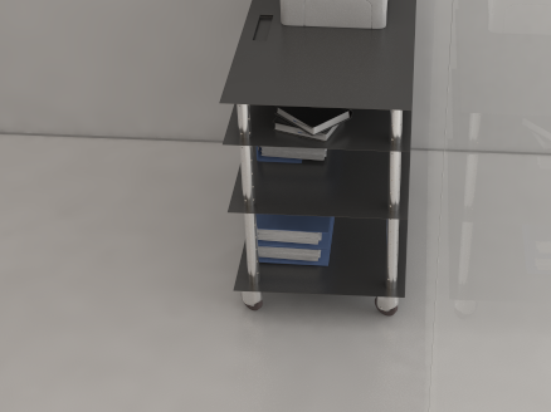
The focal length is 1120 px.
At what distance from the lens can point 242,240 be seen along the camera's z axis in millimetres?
4164

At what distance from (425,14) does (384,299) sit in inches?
47.0

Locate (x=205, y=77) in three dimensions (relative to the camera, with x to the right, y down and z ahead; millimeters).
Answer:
(-279, -520, 4540)

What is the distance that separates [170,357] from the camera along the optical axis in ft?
12.1

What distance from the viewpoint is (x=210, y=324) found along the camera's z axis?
3.80 metres

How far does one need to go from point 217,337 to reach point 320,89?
0.94 meters

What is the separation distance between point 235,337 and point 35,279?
78 centimetres

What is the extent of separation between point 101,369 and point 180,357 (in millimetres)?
250

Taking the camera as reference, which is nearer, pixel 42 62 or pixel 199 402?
pixel 199 402

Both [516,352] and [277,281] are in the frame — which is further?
[277,281]

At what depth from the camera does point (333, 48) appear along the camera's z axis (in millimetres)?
3559

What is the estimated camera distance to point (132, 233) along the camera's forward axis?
4.23 meters

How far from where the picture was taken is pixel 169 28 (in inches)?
174

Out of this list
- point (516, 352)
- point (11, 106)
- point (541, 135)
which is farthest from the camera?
point (11, 106)

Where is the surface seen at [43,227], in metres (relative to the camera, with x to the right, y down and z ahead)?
(-0.86, 0.08, 4.27)

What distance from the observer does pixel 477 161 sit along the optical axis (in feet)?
3.88

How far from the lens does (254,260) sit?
3.69 m

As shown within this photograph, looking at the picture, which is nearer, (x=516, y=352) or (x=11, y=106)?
(x=516, y=352)

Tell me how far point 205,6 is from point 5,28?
81cm

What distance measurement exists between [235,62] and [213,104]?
112 cm

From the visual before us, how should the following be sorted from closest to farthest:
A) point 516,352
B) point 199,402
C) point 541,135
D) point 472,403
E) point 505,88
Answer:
point 541,135
point 516,352
point 505,88
point 472,403
point 199,402

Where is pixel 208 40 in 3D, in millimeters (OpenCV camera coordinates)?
(-263, -654, 4440)

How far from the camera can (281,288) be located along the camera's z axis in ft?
12.2
